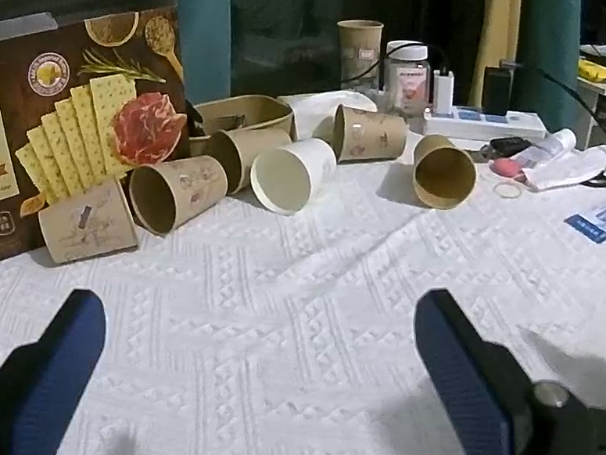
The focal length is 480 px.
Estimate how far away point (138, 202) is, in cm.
49.7
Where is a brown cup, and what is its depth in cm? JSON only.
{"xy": [443, 171], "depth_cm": 51.7}
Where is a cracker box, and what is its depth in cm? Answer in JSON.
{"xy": [21, 123], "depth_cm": 41.0}
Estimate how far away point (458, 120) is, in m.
0.657
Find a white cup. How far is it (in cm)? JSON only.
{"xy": [291, 174], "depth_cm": 49.8}
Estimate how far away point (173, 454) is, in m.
0.252
